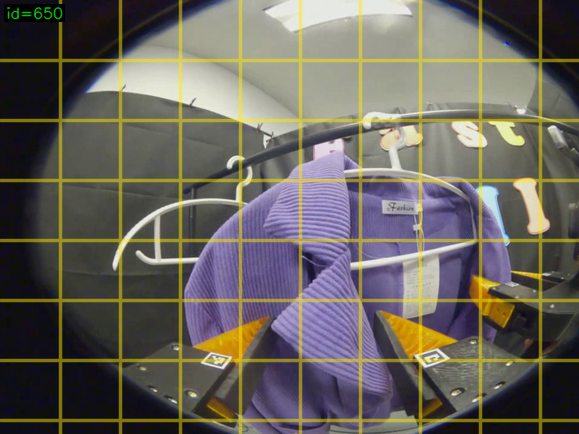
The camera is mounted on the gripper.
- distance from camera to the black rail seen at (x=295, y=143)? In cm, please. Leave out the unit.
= 26.1
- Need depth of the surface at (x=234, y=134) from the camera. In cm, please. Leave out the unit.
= 119.7
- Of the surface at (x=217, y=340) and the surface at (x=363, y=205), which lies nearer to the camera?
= surface at (x=217, y=340)
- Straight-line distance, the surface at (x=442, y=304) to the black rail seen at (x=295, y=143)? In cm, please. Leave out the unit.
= 33.3
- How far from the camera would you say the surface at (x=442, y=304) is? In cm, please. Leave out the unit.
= 16.9
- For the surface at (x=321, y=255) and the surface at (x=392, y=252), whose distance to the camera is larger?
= surface at (x=392, y=252)
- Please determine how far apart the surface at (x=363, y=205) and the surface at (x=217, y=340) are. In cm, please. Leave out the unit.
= 17.3
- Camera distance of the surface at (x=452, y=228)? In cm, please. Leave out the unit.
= 18.4
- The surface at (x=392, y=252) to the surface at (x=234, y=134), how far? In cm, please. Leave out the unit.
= 133.3
